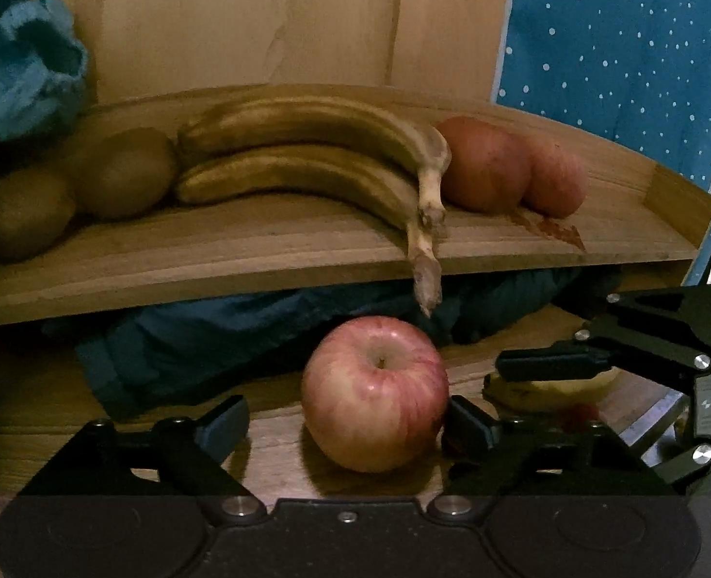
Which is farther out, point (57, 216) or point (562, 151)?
Point (562, 151).
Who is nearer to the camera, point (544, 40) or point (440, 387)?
Point (440, 387).
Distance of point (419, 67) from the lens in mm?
224 mm.
